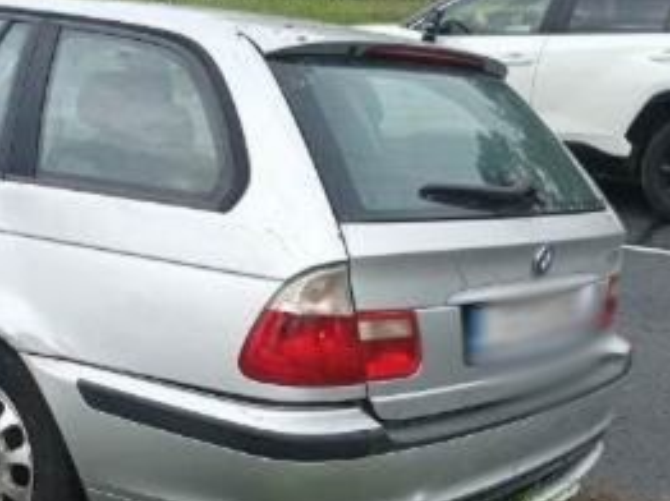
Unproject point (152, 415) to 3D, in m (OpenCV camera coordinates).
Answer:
(-0.42, 0.38, 2.89)

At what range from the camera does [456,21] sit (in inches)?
402

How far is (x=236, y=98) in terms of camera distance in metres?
3.13

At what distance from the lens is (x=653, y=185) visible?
9.31m

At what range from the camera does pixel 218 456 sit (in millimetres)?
2842

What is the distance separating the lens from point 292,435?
2798 mm

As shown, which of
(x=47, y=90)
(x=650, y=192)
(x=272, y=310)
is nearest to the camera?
(x=272, y=310)

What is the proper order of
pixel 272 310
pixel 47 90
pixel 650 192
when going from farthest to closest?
pixel 650 192, pixel 47 90, pixel 272 310

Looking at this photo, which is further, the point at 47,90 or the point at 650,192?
the point at 650,192

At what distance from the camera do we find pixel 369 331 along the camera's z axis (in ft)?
9.50

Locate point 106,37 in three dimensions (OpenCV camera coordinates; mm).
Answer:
(-613, -569, 3452)

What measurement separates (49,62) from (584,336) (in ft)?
5.40

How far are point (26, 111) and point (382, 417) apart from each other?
1.31m

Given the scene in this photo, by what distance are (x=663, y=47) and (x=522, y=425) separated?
6.41 metres

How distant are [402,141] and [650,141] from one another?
20.7 feet

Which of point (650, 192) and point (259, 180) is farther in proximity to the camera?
point (650, 192)

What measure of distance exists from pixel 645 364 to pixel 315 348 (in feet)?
11.3

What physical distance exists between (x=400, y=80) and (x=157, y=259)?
38.7 inches

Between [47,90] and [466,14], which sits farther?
[466,14]

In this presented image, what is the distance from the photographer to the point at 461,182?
11.0 feet

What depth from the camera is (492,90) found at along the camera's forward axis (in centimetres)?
390

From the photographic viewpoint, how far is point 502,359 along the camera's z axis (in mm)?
3216

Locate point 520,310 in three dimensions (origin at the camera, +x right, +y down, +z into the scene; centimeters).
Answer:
(46, 15, 328)
